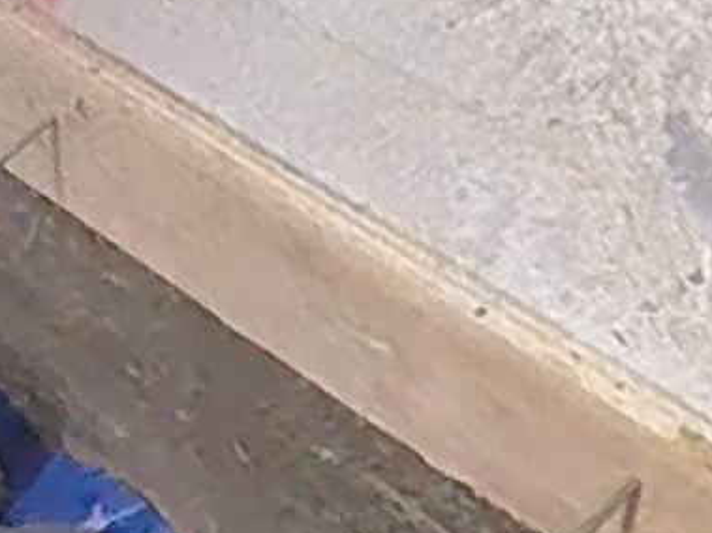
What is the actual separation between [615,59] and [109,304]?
0.38 metres

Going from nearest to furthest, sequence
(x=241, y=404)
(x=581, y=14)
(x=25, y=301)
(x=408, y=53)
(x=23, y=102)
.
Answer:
(x=581, y=14) < (x=408, y=53) < (x=23, y=102) < (x=241, y=404) < (x=25, y=301)

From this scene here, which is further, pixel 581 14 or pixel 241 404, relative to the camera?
pixel 241 404

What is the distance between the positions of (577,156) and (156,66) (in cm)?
20.4

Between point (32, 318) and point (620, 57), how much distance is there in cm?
47.5

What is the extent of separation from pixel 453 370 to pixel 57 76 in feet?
0.78

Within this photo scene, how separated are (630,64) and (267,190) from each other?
189mm

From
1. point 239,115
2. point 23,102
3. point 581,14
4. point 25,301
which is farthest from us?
point 25,301

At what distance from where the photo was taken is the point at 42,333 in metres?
0.82

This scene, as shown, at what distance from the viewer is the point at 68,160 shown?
2.170ft

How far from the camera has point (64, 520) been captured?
0.84 meters

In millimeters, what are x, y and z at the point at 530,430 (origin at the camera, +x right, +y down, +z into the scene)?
(68, 64, 536)

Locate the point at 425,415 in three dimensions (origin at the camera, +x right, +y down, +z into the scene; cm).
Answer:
(2.9, 6.3, 57.7)

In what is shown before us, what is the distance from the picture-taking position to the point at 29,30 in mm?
634

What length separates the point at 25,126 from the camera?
26.41 inches

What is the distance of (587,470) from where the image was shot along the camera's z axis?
1.719ft

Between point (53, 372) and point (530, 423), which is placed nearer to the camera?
point (530, 423)

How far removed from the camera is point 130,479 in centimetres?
84.4

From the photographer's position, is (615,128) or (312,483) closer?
(615,128)

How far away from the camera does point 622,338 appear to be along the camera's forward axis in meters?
0.51

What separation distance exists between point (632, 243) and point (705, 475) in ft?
0.29

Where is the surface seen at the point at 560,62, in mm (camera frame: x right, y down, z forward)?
(68, -68, 462)

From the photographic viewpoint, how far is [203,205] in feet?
2.01
